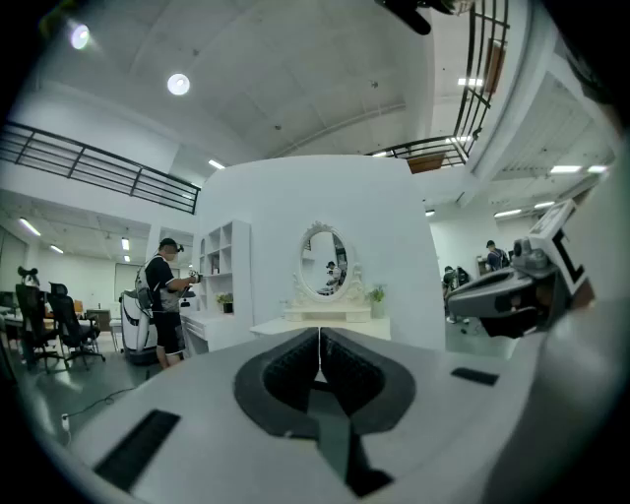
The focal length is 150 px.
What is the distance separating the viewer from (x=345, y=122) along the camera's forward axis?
3.918 m

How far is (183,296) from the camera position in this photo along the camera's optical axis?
6.229 ft

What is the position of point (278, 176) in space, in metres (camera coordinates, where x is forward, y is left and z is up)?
(1.774, 0.509, 0.988)

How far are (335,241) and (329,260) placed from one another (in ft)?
0.574

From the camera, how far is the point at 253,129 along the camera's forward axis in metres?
3.754

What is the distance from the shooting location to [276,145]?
455.2 cm

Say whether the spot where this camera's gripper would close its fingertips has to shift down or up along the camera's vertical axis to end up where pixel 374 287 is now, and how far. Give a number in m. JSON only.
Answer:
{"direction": "down", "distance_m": 0.207}

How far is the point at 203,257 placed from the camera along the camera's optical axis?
190.6 centimetres

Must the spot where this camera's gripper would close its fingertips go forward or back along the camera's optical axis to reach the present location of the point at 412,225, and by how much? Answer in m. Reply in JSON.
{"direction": "forward", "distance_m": 0.909}

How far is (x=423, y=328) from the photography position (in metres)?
0.865

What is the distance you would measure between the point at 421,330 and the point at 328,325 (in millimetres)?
690

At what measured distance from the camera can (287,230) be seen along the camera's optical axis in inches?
61.00

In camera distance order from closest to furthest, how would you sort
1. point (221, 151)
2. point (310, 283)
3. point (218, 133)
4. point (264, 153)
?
point (310, 283)
point (218, 133)
point (221, 151)
point (264, 153)

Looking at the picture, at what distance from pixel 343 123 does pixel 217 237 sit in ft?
16.765

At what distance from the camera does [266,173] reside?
1.902 meters

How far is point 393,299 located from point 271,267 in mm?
1233

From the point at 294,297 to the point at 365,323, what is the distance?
0.702 metres

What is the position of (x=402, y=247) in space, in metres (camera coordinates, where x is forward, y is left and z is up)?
(1.033, -0.643, 0.037)

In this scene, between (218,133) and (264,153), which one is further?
(264,153)

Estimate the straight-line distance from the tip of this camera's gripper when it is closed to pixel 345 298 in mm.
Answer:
1100

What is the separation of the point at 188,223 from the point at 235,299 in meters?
2.711

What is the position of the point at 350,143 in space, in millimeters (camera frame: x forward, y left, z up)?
(4701, -1249, 4059)

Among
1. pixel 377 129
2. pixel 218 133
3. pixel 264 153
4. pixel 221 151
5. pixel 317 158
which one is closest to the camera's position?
pixel 317 158

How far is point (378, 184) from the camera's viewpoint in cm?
119.0

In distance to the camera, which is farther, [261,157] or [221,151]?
[261,157]

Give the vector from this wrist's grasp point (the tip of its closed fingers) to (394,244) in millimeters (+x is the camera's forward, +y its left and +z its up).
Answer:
(954, -584, 113)
